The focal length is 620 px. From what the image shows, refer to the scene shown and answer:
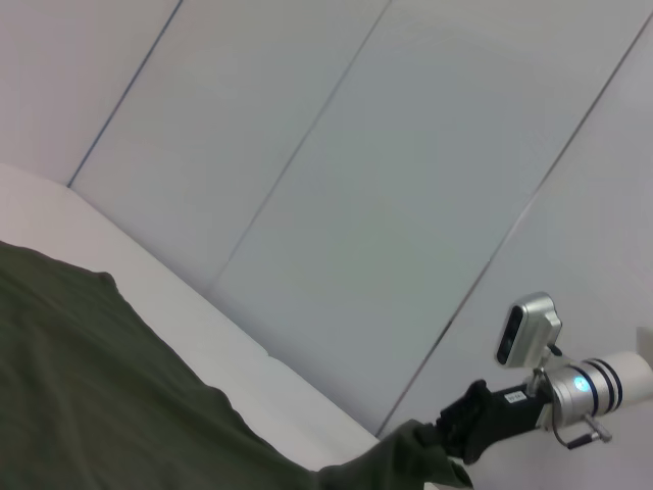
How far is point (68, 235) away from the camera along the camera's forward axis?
92.6 cm

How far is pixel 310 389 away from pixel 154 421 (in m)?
0.438

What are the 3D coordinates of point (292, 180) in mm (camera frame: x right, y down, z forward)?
(-47, -119, 1074)

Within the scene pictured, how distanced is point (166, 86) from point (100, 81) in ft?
0.388

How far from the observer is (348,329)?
988 mm

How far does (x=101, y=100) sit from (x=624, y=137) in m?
0.902

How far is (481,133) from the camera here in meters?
0.962

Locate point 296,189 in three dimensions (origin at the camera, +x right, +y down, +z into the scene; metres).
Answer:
(-0.040, -0.102, 1.067)

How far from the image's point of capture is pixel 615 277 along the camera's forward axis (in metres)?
0.856

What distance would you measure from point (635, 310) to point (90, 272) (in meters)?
0.716

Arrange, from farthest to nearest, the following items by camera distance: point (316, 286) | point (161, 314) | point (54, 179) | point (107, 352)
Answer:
1. point (54, 179)
2. point (316, 286)
3. point (161, 314)
4. point (107, 352)

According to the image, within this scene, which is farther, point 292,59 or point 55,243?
point 292,59

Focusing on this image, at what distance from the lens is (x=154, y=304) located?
34.01 inches

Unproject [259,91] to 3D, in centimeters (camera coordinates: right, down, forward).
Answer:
(-10.7, -28.3, 112.1)

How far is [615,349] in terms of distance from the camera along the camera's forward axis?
2.748 ft

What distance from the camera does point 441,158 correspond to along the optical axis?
0.979 meters

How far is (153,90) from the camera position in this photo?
3.932 feet

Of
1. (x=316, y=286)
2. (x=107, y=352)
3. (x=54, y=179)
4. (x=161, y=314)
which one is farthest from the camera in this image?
(x=54, y=179)

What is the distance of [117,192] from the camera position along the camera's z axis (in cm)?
119.9

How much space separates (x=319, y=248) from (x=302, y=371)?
0.662 ft

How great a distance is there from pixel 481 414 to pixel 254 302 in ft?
1.822

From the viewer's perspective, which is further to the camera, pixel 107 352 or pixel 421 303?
pixel 421 303

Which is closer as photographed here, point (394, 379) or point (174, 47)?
point (394, 379)
